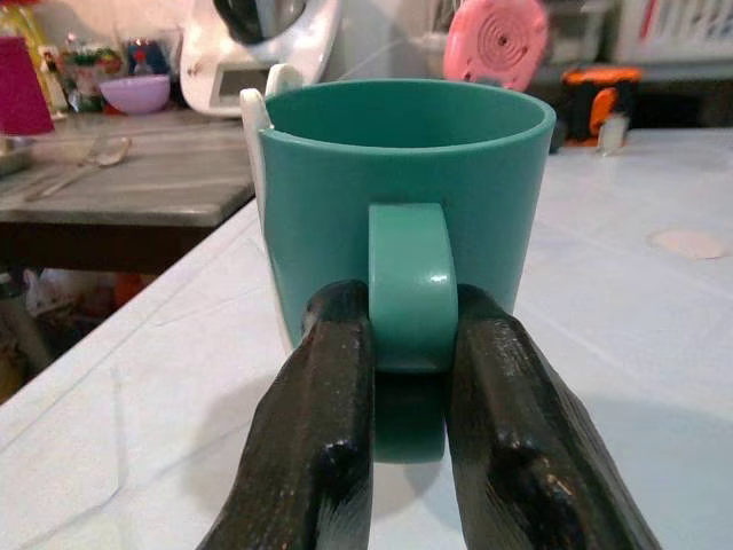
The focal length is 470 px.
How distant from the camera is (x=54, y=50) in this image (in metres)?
1.054

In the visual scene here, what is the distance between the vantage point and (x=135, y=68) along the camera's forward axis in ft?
3.438

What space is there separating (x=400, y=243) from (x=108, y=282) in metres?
1.370

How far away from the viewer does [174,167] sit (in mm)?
604

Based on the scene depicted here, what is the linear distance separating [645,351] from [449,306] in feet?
0.712

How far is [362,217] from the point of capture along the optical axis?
0.099 metres

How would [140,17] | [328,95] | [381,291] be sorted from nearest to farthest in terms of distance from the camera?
[381,291]
[328,95]
[140,17]

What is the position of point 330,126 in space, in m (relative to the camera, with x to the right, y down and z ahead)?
(-0.014, -0.053, 0.171)

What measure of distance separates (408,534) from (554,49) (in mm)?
672

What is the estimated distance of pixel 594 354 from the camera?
0.243 metres

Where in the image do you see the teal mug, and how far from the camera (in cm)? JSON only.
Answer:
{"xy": [401, 195], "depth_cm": 9.5}

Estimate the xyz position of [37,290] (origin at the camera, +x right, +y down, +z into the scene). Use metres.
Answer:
(-0.893, 0.059, 1.241)

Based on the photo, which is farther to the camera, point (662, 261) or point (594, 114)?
point (594, 114)

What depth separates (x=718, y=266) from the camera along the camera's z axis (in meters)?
0.315

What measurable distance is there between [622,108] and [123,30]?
111.6 cm

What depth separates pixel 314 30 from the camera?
79.9 cm

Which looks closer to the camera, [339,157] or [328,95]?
[339,157]

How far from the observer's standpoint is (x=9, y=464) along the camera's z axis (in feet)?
0.647
